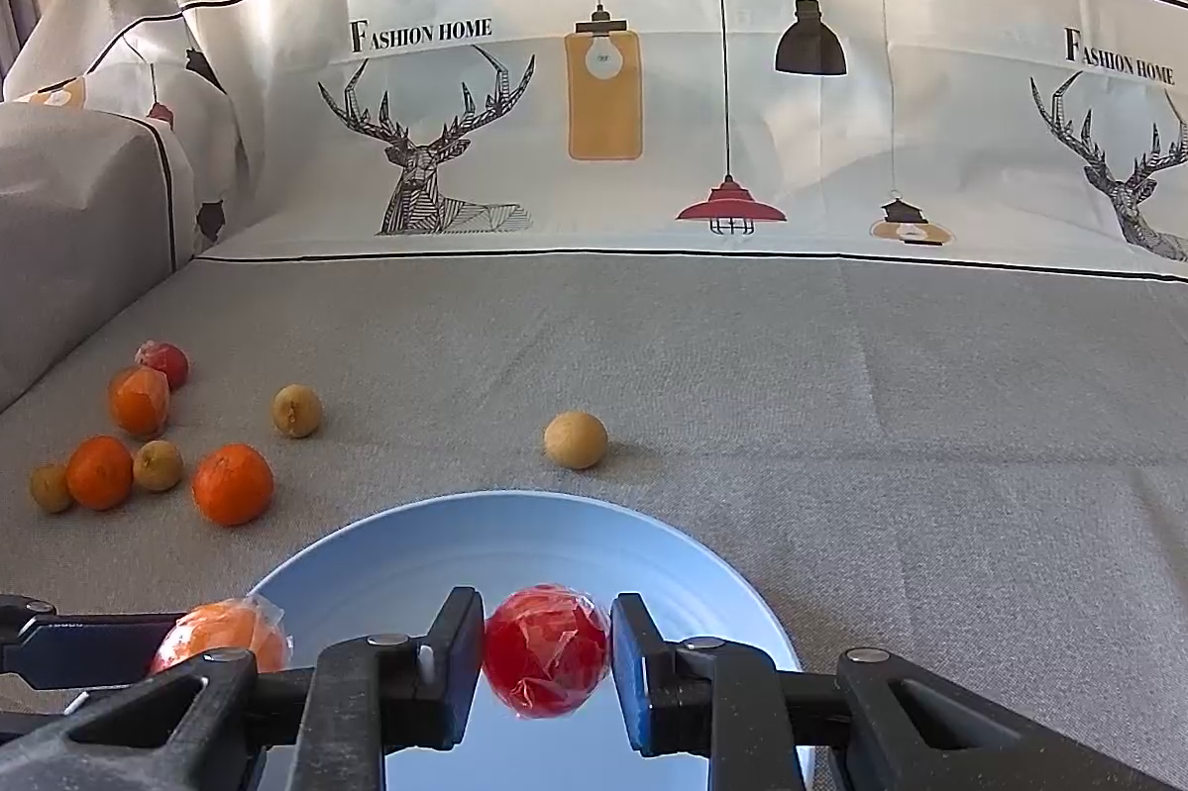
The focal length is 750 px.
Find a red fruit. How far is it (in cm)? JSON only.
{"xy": [546, 639], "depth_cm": 12.7}
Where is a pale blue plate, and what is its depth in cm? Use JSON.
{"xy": [381, 576], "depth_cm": 27.5}
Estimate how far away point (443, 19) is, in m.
0.555
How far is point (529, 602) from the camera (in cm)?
13.3
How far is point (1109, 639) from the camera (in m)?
0.220
